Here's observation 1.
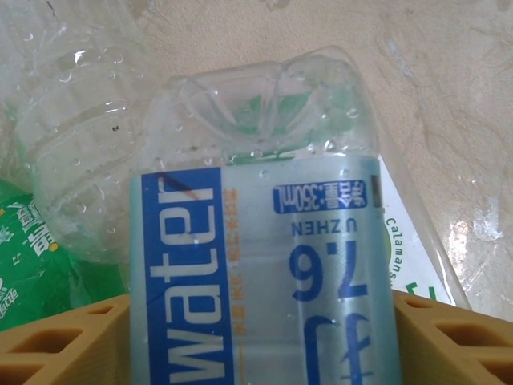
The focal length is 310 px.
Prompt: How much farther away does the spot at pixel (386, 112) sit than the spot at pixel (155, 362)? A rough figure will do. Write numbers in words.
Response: Ninety-one millimetres.

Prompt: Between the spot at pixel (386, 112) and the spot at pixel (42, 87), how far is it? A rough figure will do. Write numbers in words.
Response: One hundred forty-eight millimetres.

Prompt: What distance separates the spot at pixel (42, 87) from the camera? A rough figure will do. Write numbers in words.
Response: One hundred eight millimetres.

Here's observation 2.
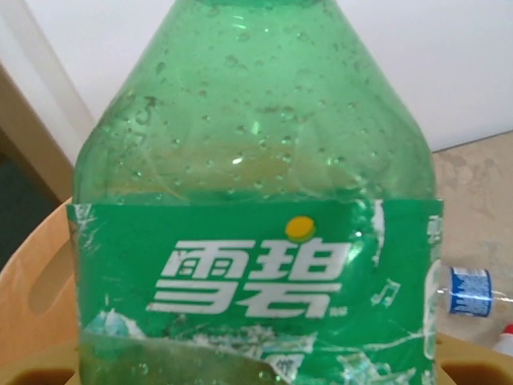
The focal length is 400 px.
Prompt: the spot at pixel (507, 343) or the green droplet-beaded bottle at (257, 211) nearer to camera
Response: The green droplet-beaded bottle at (257, 211).

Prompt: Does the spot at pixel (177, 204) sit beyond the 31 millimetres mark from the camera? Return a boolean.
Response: True

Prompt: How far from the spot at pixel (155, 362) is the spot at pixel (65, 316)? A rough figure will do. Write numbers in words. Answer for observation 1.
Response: Twenty-nine millimetres.

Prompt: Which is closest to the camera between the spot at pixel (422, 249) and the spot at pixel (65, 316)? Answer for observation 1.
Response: The spot at pixel (65, 316).

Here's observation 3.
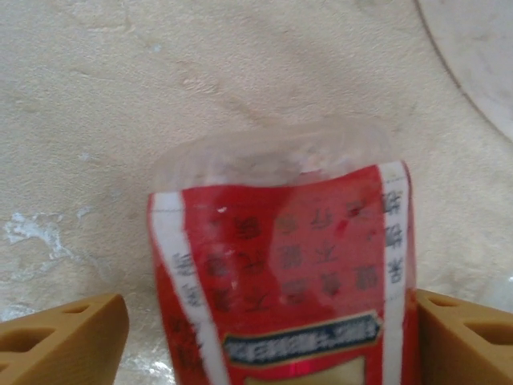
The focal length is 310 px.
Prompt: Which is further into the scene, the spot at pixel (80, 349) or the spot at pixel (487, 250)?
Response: The spot at pixel (487, 250).

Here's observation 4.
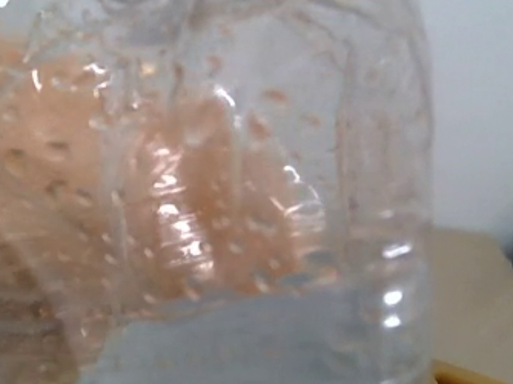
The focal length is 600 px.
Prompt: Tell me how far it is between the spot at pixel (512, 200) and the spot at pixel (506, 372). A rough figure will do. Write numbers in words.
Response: Two hundred eighty-six millimetres.

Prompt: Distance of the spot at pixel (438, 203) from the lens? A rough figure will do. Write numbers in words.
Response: Eight hundred ninety-four millimetres.

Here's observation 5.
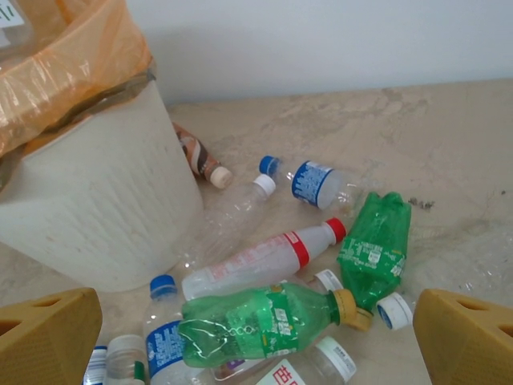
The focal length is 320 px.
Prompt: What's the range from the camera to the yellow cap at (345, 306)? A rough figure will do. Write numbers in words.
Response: Two hundred eighty-four millimetres.

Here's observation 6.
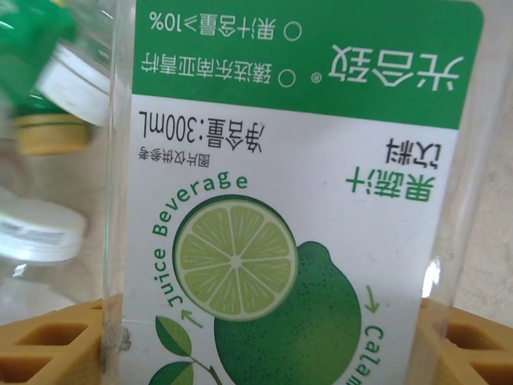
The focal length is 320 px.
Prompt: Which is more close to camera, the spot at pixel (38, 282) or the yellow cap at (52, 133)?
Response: The yellow cap at (52, 133).

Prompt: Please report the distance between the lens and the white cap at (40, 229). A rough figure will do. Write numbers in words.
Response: One hundred thirty-nine millimetres.

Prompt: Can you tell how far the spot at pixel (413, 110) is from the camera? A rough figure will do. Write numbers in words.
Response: Forty-six millimetres.

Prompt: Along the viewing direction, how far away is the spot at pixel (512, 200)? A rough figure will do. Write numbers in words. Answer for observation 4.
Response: Nine hundred twenty-eight millimetres.

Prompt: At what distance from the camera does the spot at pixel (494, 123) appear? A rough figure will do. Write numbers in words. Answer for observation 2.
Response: Six hundred seventy-one millimetres.

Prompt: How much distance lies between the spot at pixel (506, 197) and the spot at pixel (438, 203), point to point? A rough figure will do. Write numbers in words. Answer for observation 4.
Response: One hundred fourteen millimetres.

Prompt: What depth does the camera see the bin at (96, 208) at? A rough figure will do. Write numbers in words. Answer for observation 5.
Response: Two hundred ninety-nine millimetres.

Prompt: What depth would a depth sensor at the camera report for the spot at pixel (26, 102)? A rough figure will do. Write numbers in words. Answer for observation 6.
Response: One hundred fifty millimetres.

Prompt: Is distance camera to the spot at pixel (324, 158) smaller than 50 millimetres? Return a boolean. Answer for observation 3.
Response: False

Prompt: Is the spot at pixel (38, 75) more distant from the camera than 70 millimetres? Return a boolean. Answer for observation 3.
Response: True

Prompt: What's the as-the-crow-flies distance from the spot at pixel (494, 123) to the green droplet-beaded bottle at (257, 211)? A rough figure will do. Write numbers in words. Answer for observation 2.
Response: Seven hundred forty-seven millimetres.

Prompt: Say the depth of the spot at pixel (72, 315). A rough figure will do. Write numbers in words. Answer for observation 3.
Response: Seventy-seven millimetres.

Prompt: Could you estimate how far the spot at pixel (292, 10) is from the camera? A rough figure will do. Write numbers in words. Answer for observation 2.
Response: Sixty-nine millimetres.

